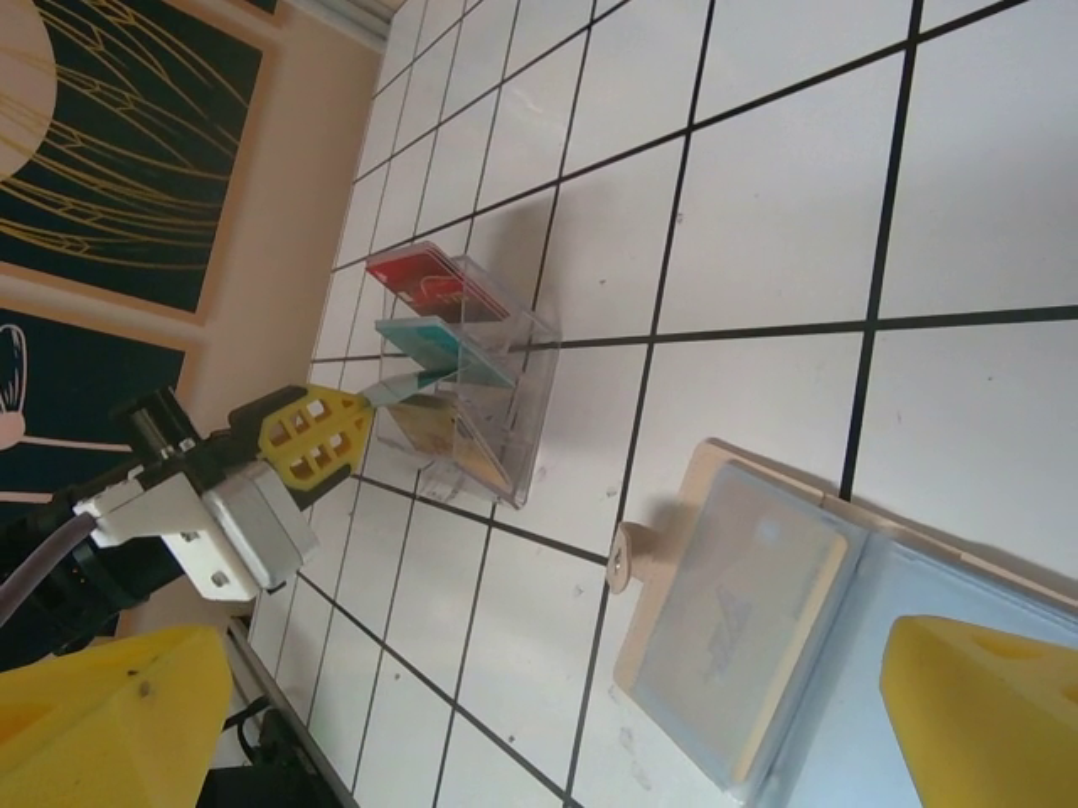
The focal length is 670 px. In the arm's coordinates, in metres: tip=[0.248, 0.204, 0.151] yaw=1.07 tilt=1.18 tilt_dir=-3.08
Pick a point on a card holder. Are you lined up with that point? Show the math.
Card holder: pixel (758, 588)
Where the gripper would land, going straight down: (979, 677)
Offset right in the picture ≈ -0.054 m
Offset up in the picture ≈ 0.031 m
Picture right, in the arm's axes = (cos(yaw), sin(yaw)) = (cos(1.07), sin(1.07)) = (0.480, 0.877)
Picture up, in the arm's axes = (-sin(yaw), cos(yaw)) = (-0.877, 0.480)
Move = offset right × picture right + offset up × picture up = -0.054 × (0.480, 0.877) + 0.031 × (-0.877, 0.480) = (-0.053, -0.032) m
New position = tip + move = (0.248, 0.204) + (-0.053, -0.032) = (0.195, 0.172) m
Distance to move = √((-0.053)² + (-0.032)²) = 0.062 m
Lined up (within 0.02 m)? 0.062 ≥ 0.02, so no
